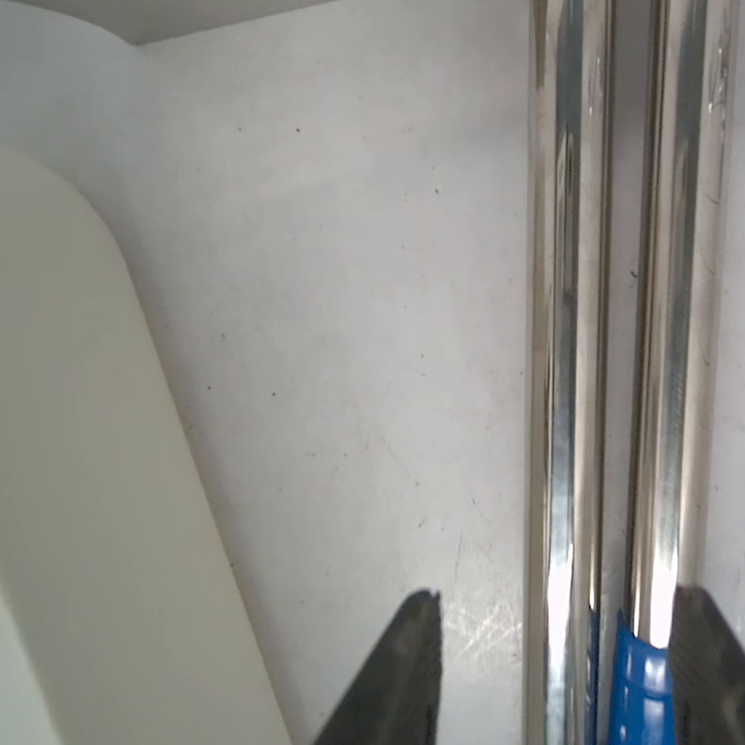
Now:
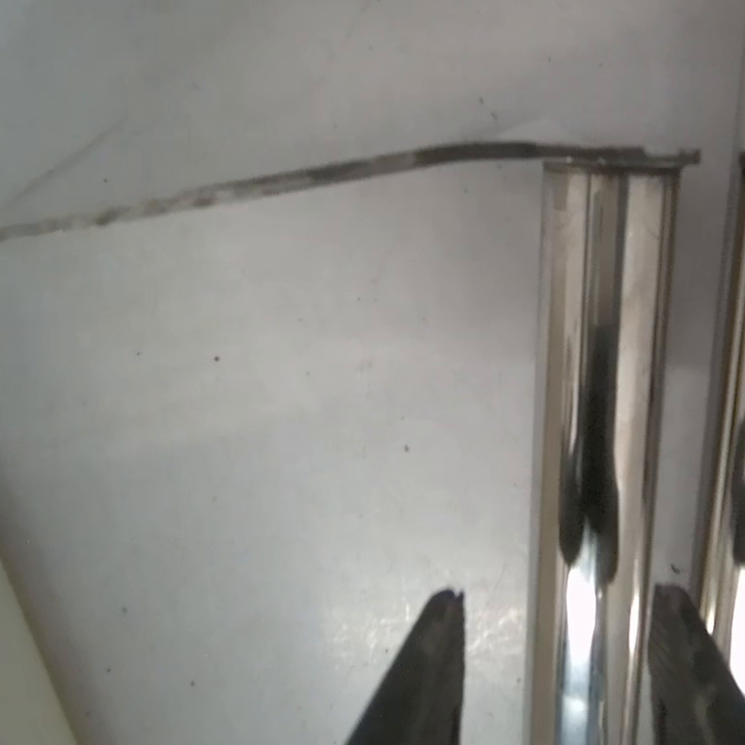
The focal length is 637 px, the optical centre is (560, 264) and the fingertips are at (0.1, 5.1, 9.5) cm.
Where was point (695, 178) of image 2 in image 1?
out of view
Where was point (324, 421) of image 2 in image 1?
[375, 173]
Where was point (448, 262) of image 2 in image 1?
[465, 47]
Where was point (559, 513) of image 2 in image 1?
[546, 229]
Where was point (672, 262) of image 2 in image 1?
[615, 16]
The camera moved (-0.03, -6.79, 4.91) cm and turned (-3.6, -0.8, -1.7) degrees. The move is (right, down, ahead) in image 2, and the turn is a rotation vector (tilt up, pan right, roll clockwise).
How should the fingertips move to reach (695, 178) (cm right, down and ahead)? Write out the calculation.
Same point in image 1: out of view, so can't triangulate
Depth: about 12.1 cm
Right of the camera = (x - centre x) * depth / focal length = (695 - 560) * 12.1 / 637 = 2.6 cm
Down from the camera = (y - centre y) * depth / focal length = (178 - 264) * 12.1 / 637 = -1.6 cm
From the fingertips = (right, down, depth) - fingertips = (2.6, -1.6, 12.1) - (0.1, 5.1, 9.5) = (2.5, -6.7, 2.6) cm
Between the fingers? no
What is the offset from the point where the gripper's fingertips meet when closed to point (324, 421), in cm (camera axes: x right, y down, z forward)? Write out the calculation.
Same point in image 1: (375, 173)
Lens distortion: small
Without the rotation = (375, 173) rotated by (3.6, 0.8, 1.7) degrees = (386, 127)
Shift in y = 127 - 421 = -294 px
Pixels from centre = 127 - 264 = -137 px
Depth = (focal length * move down - pixels from centre * move ahead) / shift = (637 * (-6.79) - (-137) * 4.91) / (-294) = (-4325.23 - (-672.67)) / (-294) = -3652.56 / (-294) = 12.4 cm
Right of the camera: about -4.6 cm
Down from the camera: about 2.8 cm
From the fingertips = (right, down, depth) - fingertips = (-4.6, 2.8, 12.4) - (0.1, 5.1, 9.5) = (-4.7, -2.3, 2.9) cm
Between the fingers? no
